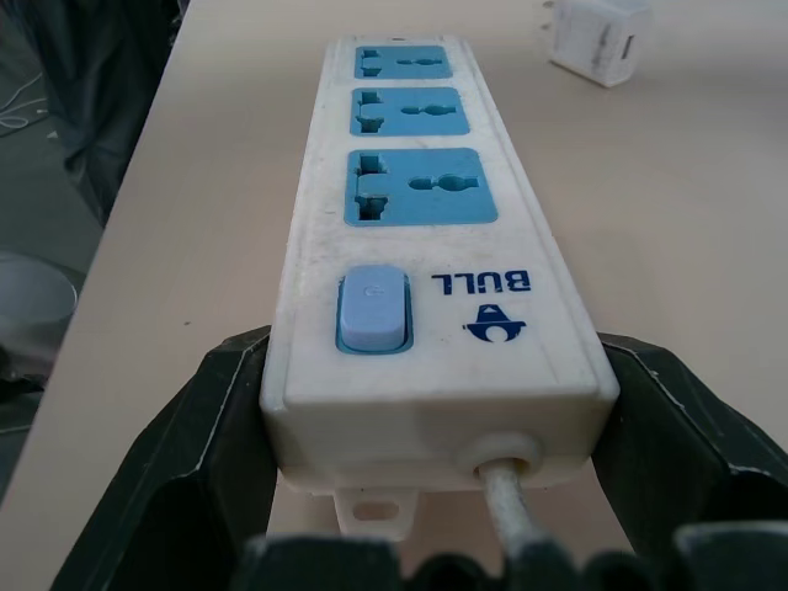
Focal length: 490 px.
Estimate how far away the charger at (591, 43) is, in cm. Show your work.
True size ≈ 4.4 cm
Edges: (552, 43), (644, 43)
Apparent size = 644 - 552 = 92 px
Depth = focal length * true size / apparent size = 490 * 4.4 / 92 = 23.4 cm
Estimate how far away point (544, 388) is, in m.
0.070
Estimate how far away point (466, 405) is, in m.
0.071
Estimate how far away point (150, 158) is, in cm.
21.2
